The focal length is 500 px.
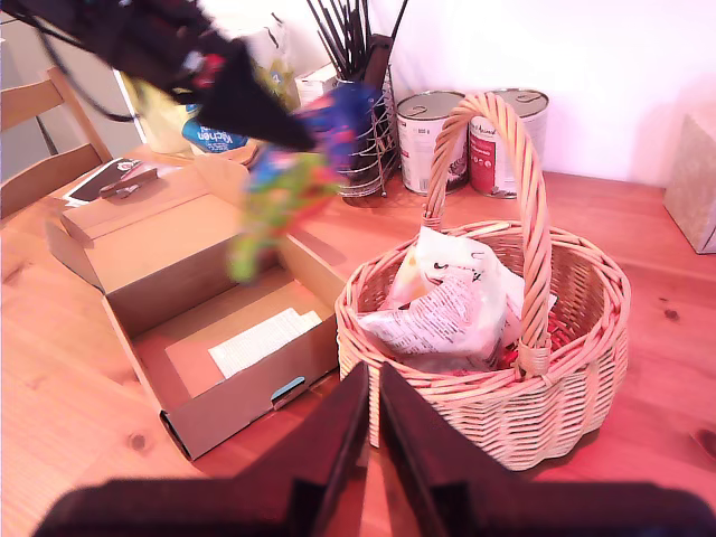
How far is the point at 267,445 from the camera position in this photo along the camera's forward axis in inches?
16.77

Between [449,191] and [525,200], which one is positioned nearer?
[525,200]

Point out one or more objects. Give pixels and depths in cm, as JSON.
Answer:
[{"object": "whitish bag", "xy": [442, 308], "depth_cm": 32.0}]

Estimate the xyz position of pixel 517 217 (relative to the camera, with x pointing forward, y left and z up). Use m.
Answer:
(0.659, -0.198, 0.070)

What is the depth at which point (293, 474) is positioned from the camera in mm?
78

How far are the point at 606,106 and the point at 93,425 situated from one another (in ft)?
2.261

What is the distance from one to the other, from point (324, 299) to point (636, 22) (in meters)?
0.477

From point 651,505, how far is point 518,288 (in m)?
0.311

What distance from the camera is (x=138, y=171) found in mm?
938

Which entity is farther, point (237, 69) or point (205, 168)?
point (205, 168)

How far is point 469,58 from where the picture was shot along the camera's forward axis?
712 millimetres

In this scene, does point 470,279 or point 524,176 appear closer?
point 524,176

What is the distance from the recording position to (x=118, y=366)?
530 millimetres

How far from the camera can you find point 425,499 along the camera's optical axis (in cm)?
7.5

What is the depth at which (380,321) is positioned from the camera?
13.10 inches

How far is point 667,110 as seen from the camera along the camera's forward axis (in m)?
0.619

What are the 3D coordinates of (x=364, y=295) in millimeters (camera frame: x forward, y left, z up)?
(396, 1, -19)

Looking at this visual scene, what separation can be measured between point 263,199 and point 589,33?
1.646ft
